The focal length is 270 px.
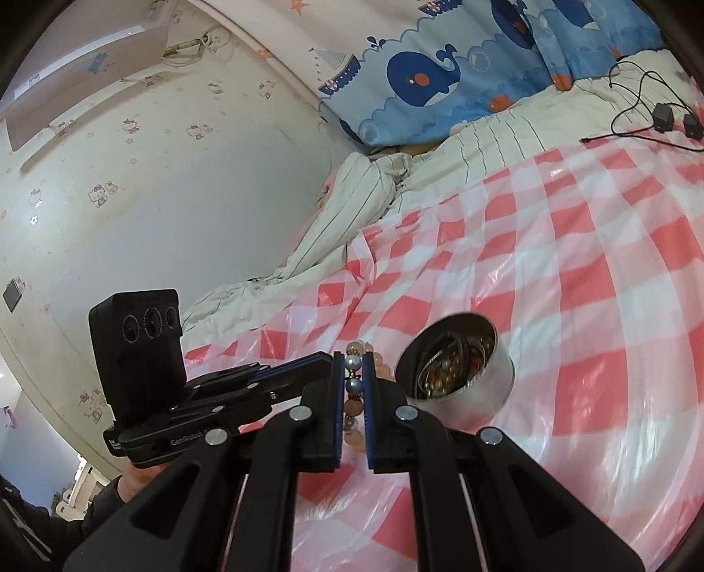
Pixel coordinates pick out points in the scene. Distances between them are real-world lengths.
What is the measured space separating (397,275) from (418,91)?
2.379ft

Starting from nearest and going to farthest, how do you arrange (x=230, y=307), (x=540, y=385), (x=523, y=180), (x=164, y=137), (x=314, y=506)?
(x=540, y=385), (x=314, y=506), (x=523, y=180), (x=230, y=307), (x=164, y=137)

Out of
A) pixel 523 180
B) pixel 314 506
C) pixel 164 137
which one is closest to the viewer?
pixel 314 506

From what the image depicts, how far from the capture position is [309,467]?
0.06 metres

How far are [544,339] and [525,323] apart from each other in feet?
0.11

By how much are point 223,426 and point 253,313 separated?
560 millimetres

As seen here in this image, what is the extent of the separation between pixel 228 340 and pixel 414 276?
0.42 m

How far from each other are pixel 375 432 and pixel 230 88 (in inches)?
62.34

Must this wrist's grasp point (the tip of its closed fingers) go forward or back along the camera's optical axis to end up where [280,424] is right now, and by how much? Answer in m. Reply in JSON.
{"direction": "back", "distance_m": 0.056}

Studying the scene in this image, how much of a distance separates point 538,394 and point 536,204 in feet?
0.94

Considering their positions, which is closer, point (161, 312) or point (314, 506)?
point (161, 312)

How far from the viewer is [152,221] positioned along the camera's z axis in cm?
82.1

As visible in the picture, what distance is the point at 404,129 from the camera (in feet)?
2.71

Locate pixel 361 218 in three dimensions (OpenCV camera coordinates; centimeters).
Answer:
(2.4, -22.1, 76.0)

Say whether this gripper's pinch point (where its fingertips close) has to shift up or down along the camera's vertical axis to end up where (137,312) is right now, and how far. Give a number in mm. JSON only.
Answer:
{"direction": "up", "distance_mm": 26}

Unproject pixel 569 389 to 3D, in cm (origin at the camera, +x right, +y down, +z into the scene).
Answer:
(14.9, 6.4, 13.4)

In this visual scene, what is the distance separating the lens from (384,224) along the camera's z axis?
626 millimetres

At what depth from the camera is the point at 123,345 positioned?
0.383 ft

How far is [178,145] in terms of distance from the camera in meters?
0.87

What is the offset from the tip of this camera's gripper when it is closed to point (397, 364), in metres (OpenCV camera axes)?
(0.040, 0.027, 0.114)

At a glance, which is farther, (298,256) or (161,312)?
(298,256)

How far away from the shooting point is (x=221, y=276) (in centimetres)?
96.4

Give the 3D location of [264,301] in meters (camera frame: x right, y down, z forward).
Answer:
(-0.222, 0.013, 0.658)

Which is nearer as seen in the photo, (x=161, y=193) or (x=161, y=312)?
(x=161, y=312)

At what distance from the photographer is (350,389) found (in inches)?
4.28

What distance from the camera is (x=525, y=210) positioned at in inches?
12.91

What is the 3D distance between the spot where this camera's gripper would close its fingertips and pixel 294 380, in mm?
42
